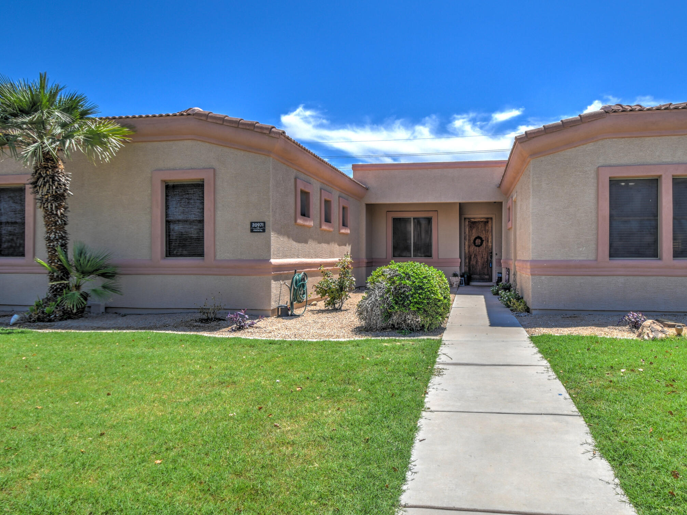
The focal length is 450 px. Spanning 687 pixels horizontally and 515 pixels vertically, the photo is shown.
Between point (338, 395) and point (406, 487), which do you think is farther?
point (338, 395)

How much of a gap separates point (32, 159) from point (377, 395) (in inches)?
361

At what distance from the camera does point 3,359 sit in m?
6.65

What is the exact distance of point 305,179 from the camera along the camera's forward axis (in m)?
11.4

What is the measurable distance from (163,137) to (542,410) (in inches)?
366

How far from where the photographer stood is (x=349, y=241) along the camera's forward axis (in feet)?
50.1

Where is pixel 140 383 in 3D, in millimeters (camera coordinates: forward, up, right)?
(5271, -1354, -2142)

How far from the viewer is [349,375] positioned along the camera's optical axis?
16.7ft

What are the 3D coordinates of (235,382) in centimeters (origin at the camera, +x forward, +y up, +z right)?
(512, -135, -113)

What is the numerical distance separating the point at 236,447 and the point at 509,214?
12.1m

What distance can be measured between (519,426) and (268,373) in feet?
9.64

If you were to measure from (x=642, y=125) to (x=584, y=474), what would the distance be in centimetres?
788

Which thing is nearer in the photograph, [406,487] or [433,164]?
[406,487]

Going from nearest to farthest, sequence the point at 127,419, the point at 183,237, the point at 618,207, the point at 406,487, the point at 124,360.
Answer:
the point at 406,487 < the point at 127,419 < the point at 124,360 < the point at 618,207 < the point at 183,237

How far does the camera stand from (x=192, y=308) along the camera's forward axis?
10.3 m

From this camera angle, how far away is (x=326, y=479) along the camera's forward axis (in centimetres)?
286

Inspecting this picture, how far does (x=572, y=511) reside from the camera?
239cm

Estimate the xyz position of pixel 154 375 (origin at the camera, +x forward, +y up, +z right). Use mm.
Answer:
(5546, -1345, -2105)

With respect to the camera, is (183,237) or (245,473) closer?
(245,473)

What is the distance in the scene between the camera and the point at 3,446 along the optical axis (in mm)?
3725

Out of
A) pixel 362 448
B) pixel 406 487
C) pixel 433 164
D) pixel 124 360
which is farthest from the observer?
pixel 433 164

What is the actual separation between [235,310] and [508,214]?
898 centimetres

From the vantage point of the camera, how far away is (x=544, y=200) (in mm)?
8761
